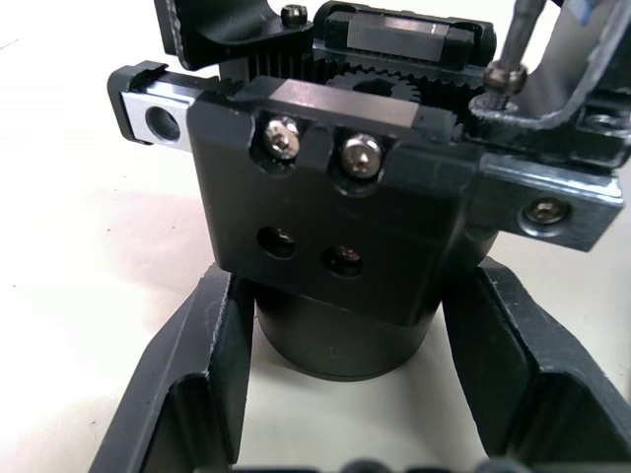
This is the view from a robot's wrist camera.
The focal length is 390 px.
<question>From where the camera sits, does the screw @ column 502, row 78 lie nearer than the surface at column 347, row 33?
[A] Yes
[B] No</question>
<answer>[A] Yes</answer>
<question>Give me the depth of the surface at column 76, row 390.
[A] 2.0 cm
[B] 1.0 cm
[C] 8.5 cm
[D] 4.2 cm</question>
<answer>[C] 8.5 cm</answer>
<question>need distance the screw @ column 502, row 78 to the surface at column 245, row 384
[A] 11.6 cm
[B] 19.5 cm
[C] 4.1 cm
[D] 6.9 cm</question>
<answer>[D] 6.9 cm</answer>
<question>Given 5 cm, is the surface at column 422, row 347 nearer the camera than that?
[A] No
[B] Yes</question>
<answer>[A] No</answer>
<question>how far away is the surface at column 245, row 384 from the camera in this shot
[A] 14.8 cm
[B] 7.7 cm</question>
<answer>[B] 7.7 cm</answer>
